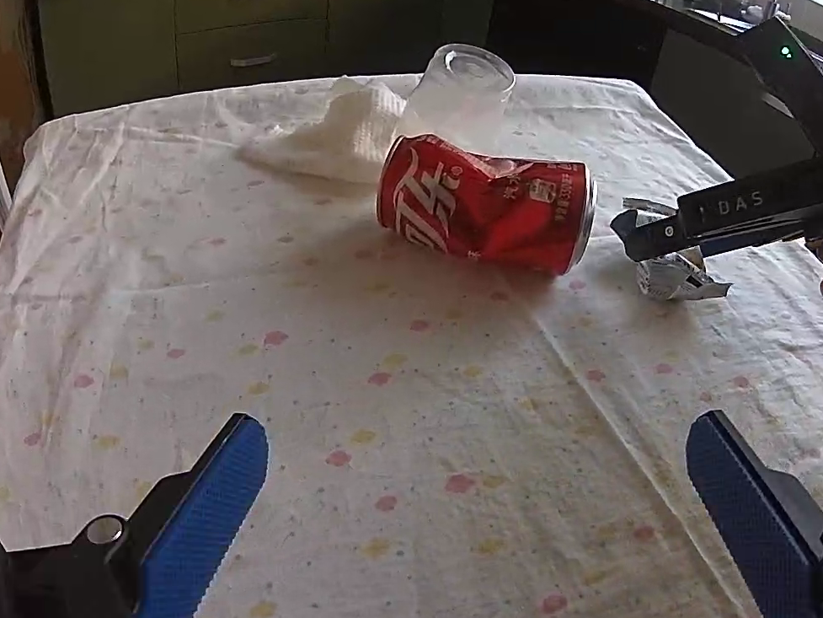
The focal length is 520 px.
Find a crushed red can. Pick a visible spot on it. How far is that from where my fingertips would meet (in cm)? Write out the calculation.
Where the fingertips would meet: at (469, 414), depth ≈ 13.1 cm
Crushed red can: at (463, 204), depth ≈ 26.0 cm
Forward = object depth - fingertip depth = 26.0 - 13.1 = 12.9 cm
Right of the fingertips ≈ -0.3 cm
Down from the fingertips ≈ -7.2 cm
Distance = √(forward² + right² + down²) = √(12.9² + (-0.3)² + (-7.2)²) = 14.8 cm
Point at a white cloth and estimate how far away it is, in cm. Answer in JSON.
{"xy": [477, 595], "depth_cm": 15.7}
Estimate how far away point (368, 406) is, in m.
0.212
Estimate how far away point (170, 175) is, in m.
0.316
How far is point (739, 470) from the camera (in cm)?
8.4
